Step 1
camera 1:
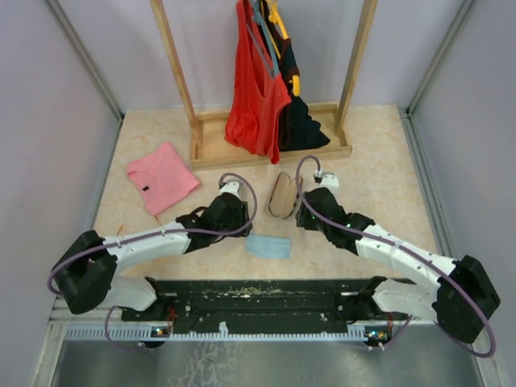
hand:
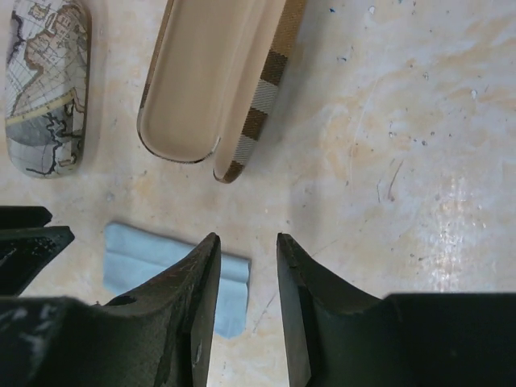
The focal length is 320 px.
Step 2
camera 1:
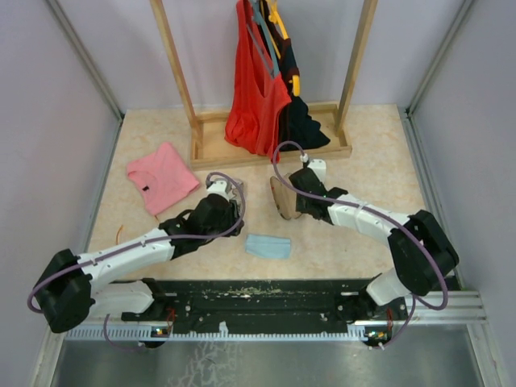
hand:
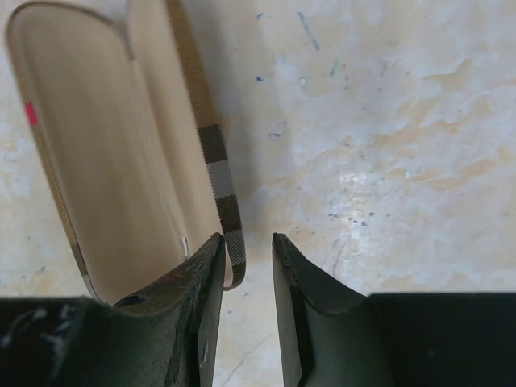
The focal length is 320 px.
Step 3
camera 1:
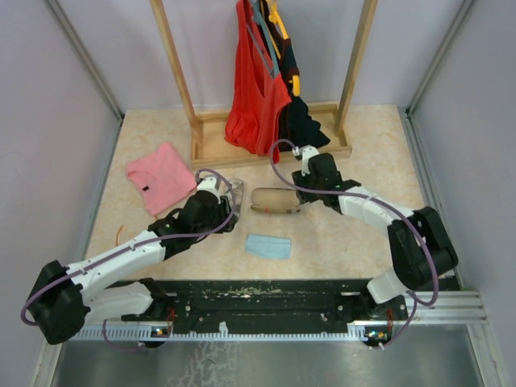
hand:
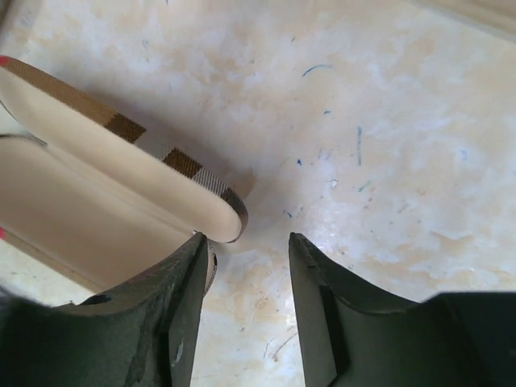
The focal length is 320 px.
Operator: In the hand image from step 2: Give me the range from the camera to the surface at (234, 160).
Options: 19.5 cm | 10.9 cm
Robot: 19.5 cm
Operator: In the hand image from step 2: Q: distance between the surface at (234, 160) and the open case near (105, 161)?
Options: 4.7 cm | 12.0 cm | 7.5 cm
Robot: 7.5 cm
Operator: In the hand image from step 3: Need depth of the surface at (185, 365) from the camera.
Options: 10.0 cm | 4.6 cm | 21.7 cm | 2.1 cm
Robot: 10.0 cm
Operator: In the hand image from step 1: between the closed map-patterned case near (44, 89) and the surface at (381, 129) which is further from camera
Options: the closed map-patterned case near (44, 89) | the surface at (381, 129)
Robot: the closed map-patterned case near (44, 89)
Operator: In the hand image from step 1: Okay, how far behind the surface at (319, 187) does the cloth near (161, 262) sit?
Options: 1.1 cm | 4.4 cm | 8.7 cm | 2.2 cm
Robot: 4.4 cm
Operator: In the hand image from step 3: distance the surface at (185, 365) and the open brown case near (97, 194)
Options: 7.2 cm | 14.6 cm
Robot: 14.6 cm
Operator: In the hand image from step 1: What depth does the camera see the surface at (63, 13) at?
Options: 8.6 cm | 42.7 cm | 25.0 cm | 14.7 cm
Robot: 25.0 cm
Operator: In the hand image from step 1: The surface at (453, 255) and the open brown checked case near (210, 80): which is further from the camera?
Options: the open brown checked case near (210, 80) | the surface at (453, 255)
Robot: the open brown checked case near (210, 80)
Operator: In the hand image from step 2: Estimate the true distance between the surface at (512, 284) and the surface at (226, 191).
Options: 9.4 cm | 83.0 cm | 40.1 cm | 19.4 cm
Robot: 19.4 cm
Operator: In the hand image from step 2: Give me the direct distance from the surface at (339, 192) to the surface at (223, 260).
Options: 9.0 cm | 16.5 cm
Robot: 9.0 cm
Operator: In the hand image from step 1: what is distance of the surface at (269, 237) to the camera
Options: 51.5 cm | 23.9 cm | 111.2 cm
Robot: 23.9 cm
